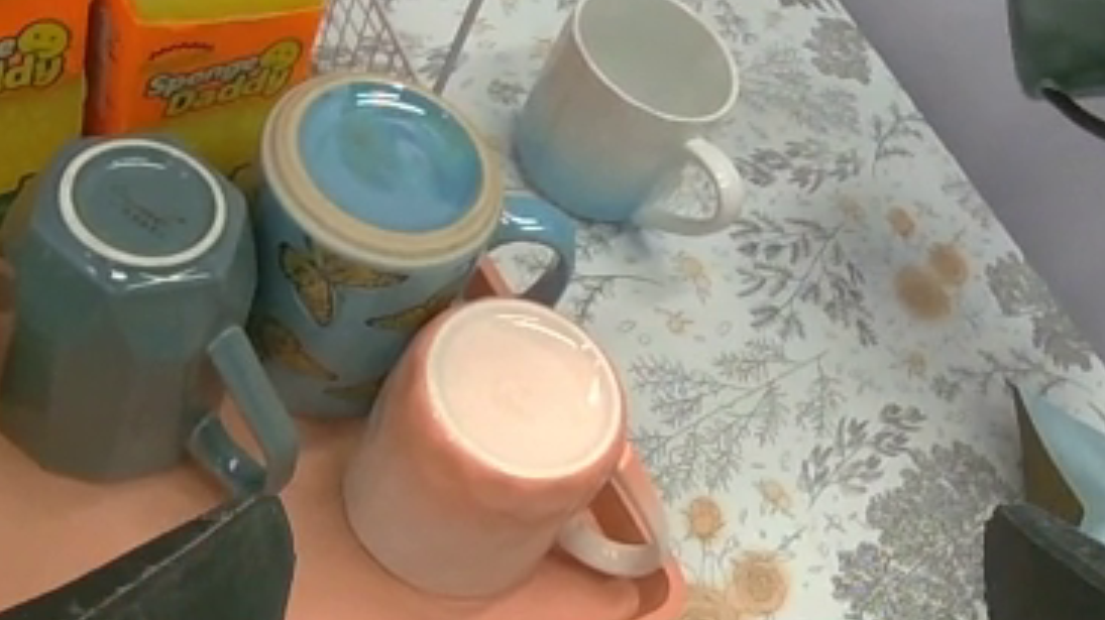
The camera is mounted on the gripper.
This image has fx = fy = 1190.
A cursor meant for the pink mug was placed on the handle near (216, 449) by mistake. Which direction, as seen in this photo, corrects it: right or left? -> right
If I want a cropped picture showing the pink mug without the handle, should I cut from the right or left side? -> left
